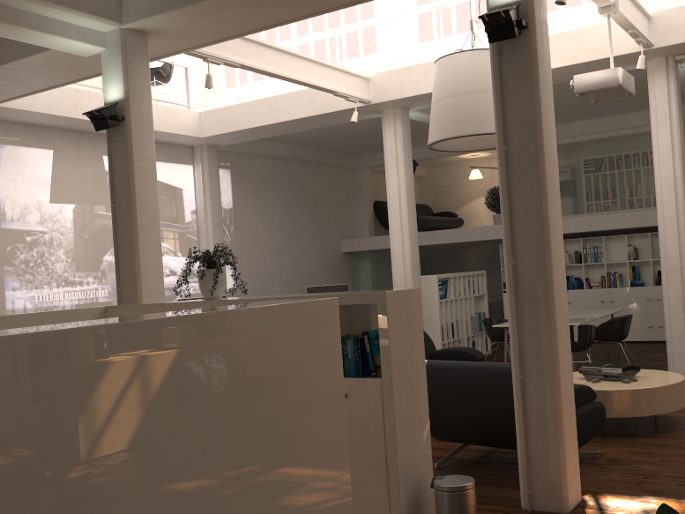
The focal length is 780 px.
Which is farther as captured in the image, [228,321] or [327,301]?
[327,301]

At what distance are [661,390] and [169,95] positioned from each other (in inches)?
465

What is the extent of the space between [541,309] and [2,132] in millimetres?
10439

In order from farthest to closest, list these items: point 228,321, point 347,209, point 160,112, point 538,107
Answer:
point 347,209 → point 160,112 → point 538,107 → point 228,321

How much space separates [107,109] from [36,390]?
6058 millimetres

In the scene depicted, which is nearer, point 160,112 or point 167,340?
point 167,340

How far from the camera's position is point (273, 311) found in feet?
15.2

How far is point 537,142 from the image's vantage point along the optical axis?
20.6 ft

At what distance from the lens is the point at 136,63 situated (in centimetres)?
908

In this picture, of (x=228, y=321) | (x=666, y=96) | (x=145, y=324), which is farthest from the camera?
(x=666, y=96)

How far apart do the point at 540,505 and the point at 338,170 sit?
16.1m

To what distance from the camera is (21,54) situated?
9.94 m

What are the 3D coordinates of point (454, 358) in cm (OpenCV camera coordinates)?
(171, 154, 1183)

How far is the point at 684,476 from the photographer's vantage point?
6.99m

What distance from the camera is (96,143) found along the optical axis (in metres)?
14.9

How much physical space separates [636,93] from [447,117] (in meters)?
7.90

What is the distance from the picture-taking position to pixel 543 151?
6.30m

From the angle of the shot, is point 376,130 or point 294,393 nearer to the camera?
point 294,393

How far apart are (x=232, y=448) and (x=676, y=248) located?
9299 mm

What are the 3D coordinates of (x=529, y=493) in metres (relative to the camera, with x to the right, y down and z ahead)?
(1.54, 1.95, 6.35)

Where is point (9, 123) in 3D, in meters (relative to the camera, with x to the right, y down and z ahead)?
(-5.60, -2.24, 13.46)

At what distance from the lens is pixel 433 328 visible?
586 inches

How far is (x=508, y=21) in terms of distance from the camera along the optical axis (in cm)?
615
